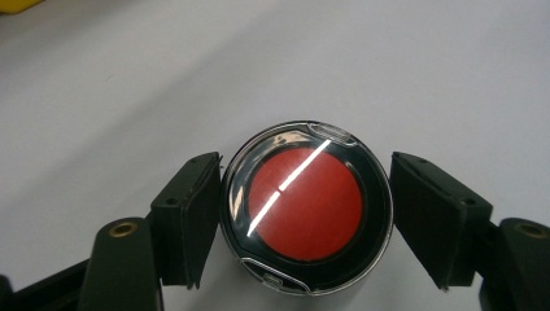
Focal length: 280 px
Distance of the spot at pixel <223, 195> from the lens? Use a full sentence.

The distance between the camera and the spot at pixel <223, 195> comes out to 8.7 centimeters.

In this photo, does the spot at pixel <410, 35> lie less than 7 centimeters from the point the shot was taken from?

no

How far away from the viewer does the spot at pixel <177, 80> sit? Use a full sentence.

The spot at pixel <177, 80> appears at a camera distance of 15.7 centimeters.

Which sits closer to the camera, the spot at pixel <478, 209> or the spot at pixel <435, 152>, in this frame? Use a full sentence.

Comparing the spot at pixel <478, 209> with the spot at pixel <435, 152>, the nearer to the camera is the spot at pixel <478, 209>.

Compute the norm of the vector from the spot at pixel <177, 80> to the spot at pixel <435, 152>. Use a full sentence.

Measured point to point, the spot at pixel <177, 80> and the spot at pixel <435, 152> are 14.2 centimeters apart.

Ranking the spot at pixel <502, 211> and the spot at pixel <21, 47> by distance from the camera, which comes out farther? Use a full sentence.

Out of the spot at pixel <502, 211> and the spot at pixel <21, 47>, the one further from the camera is the spot at pixel <21, 47>.

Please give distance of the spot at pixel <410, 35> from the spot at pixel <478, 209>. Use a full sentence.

A string stretched from the spot at pixel <410, 35> to the spot at pixel <478, 209> would measure 14.7 centimeters.

